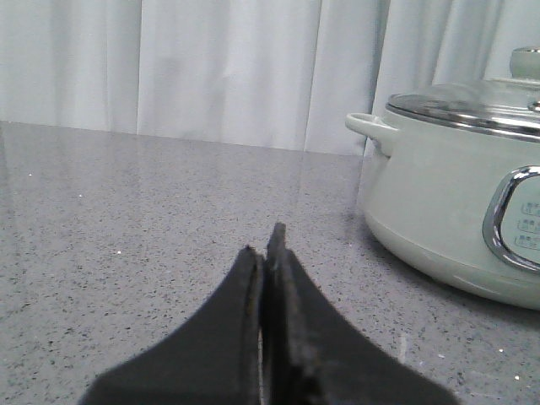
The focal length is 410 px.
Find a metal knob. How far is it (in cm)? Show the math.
Location: (526, 58)
Edge pixels: (524, 47), (524, 78)
Size in pixels = 78 - 47 = 31 px
Real size ≈ 2.6 cm
Distance = focal length * real size / size in pixels = 410 * 2.6 / 31 = 34.4 cm
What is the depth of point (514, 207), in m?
0.275
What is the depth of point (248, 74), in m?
0.752
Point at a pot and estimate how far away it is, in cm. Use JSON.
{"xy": [452, 190], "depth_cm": 30.1}
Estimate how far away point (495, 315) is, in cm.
30.7
